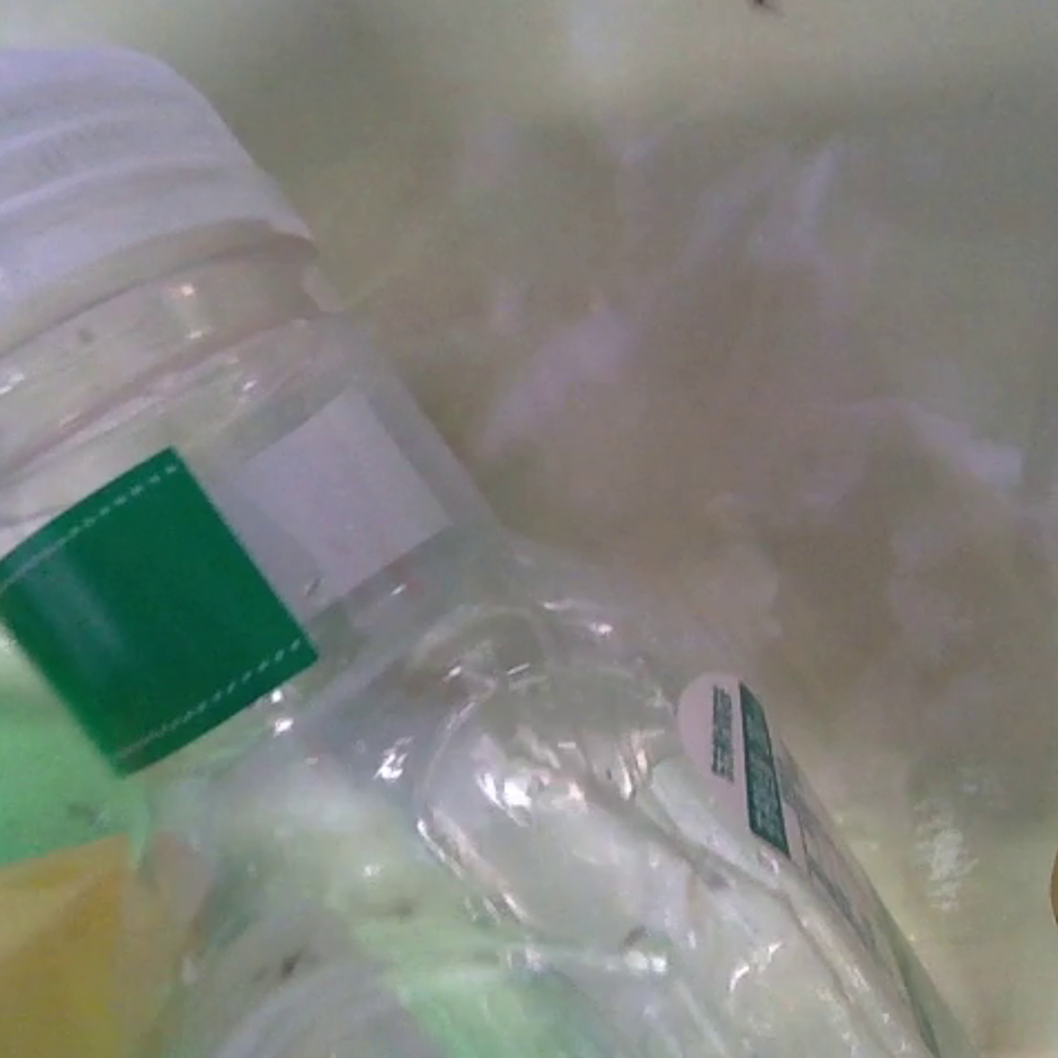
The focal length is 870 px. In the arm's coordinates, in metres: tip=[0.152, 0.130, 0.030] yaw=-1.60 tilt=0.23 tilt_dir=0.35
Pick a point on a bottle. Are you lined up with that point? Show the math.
Bottle: pixel (456, 825)
Where the gripper would land: (624, 865)
Offset right in the picture ≈ -0.013 m
Offset up in the picture ≈ 0.014 m
Picture right, in the arm's axes = (cos(yaw), sin(yaw)) = (cos(-1.60), sin(-1.60)) = (-0.029, -1.000)
Picture up, in the arm's axes = (-sin(yaw), cos(yaw)) = (1.000, -0.029)
Move = offset right * picture right + offset up * picture up = -0.013 * (-0.029, -1.000) + 0.014 * (1.000, -0.029) = (0.014, 0.013) m
New position = tip + move = (0.152, 0.130) + (0.014, 0.013) = (0.166, 0.143) m
Length of the move = sqrt(0.014^2 + 0.013^2) = 0.019 m
Lined up (within 0.02 m)? 0.019 < 0.02, so yes
